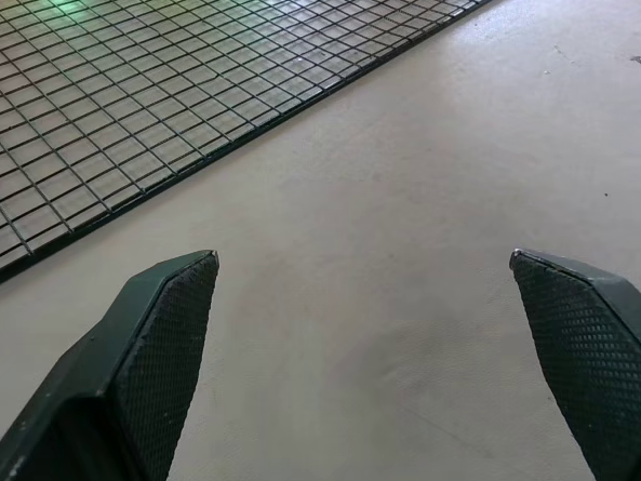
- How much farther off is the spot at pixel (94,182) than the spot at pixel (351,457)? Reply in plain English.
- It's 5.2 centimetres deeper.
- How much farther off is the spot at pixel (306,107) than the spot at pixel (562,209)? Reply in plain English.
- It's 3.5 centimetres deeper.
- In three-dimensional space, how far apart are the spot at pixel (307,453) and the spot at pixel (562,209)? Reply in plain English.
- About 12.3 centimetres apart.
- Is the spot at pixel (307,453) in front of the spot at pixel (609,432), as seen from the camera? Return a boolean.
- false
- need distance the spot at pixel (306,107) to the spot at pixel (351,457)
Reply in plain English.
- Approximately 14.2 centimetres.
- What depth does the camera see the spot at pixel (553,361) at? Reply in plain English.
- Maybe 8.4 centimetres.
